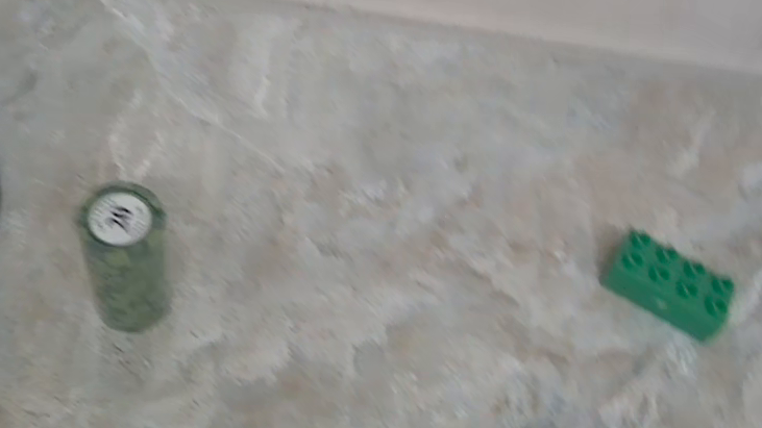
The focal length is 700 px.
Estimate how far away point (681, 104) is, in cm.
49.3
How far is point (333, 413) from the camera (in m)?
0.34
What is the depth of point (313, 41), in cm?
48.8
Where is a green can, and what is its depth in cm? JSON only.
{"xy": [124, 211], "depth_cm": 31.2}
